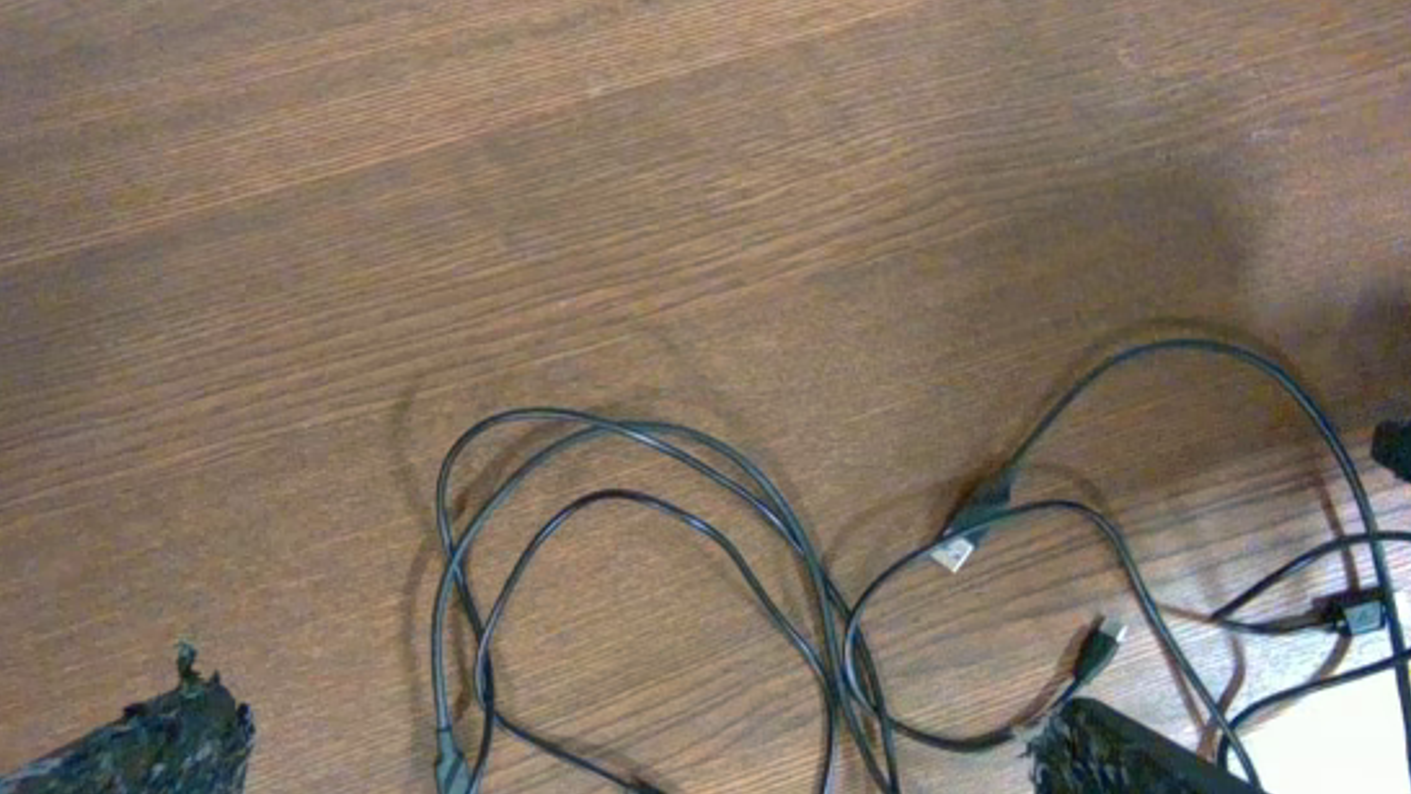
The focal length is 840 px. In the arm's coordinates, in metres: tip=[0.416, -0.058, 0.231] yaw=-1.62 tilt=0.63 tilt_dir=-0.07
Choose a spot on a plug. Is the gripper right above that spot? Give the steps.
Plug: pixel (456, 782)
Where the gripper would land: (647, 629)
Error right in the picture: about -0.072 m
Error up in the picture: about -0.058 m
Picture right, in the arm's axes = (cos(yaw), sin(yaw)) = (cos(-1.62), sin(-1.62)) = (-0.049, -0.999)
Picture up, in the arm's axes = (-sin(yaw), cos(yaw)) = (0.999, -0.049)
Move = error right * picture right + error up * picture up = -0.072 * (-0.049, -0.999) + (-0.058) * (0.999, -0.049) = (-0.054, 0.075) m
New position = tip + move = (0.416, -0.058) + (-0.054, 0.075) = (0.362, 0.017) m
Distance to move = sqrt((-0.054)^2 + 0.075^2) = 0.092 m
Lined up (within 0.02 m)? 0.092 >= 0.02, so no
